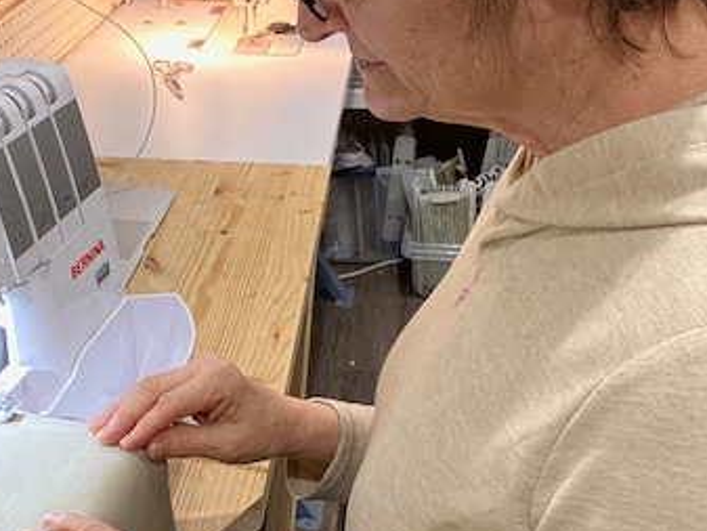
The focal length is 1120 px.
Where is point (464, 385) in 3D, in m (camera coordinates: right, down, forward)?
(0.07, 0.08, 0.76)

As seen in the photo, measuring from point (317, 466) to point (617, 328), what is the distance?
564 mm

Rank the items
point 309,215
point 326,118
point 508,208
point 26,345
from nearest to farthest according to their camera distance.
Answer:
point 508,208 → point 26,345 → point 309,215 → point 326,118

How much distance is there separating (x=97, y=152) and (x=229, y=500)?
1042 millimetres

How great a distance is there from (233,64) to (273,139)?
51 cm

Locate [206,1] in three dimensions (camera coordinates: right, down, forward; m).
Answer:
(-0.39, -0.68, 2.97)

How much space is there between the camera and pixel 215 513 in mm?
1017

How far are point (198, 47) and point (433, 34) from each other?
1.90 meters

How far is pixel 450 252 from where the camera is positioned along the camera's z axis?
3216mm

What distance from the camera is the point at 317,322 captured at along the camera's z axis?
323cm

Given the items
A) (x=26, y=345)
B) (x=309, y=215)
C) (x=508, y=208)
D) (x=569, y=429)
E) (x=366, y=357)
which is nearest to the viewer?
(x=569, y=429)

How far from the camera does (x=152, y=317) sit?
1.30 meters

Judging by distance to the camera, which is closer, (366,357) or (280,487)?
(280,487)

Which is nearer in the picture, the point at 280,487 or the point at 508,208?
the point at 508,208

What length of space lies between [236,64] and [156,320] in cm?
125

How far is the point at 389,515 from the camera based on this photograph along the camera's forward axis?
2.57 feet

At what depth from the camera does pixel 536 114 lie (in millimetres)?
767

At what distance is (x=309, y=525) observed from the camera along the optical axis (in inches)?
95.1

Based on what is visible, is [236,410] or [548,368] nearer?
[548,368]

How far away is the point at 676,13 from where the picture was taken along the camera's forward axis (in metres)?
0.73

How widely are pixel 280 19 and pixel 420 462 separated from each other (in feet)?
6.87

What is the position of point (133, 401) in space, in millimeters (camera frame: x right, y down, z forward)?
(-187, 116, 936)

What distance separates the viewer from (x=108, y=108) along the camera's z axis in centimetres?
216
